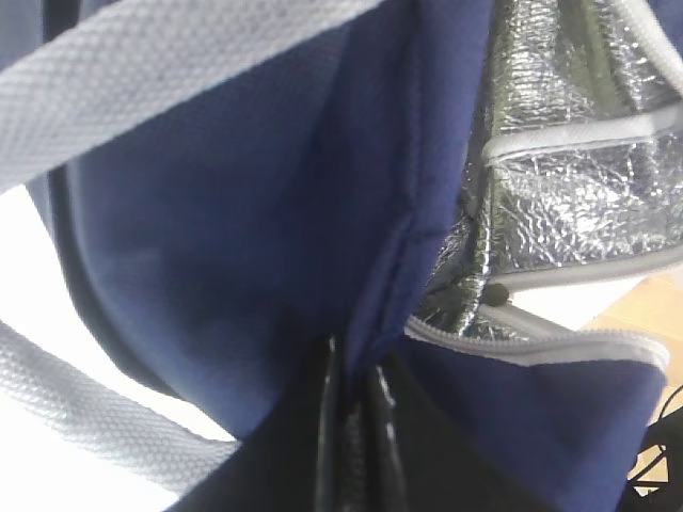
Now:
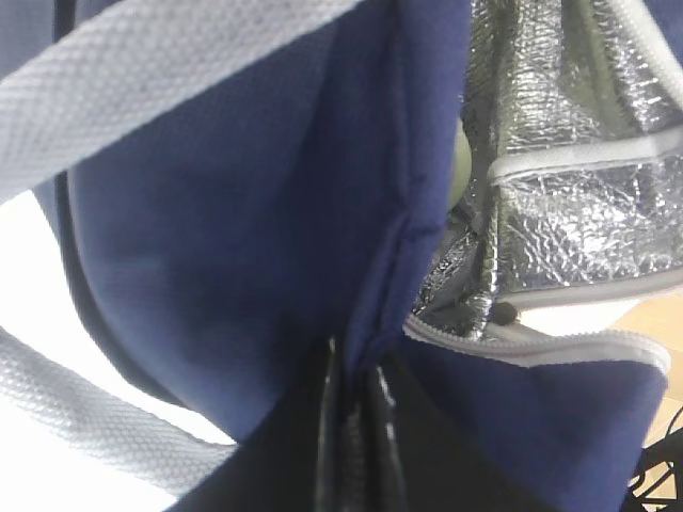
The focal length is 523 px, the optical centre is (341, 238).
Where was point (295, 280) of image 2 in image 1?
[287, 262]
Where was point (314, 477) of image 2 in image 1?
on the gripper
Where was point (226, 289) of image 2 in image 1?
[218, 272]
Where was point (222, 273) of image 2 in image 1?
[214, 256]
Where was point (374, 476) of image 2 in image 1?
on the gripper
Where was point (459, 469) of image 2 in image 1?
on the gripper
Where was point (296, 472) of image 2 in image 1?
on the gripper
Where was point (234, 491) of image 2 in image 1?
on the gripper
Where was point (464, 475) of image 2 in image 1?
on the gripper
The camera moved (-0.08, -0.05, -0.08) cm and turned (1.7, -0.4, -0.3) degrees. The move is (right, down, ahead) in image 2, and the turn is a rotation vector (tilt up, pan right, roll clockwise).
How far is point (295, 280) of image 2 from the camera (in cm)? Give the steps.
Match in image 1: (287, 262)
Lens distortion: small
With the camera's turn undone = (287, 262) rotated by (-1.7, 0.4, 0.3) degrees = (290, 277)
Parallax in x = 290 - 295 = -5 px, too small to triangulate
Depth by eye: about 12.9 cm
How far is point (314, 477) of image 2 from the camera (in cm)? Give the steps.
Match in image 1: it moves with the camera, so can't triangulate
Depth by eye: about 6.8 cm
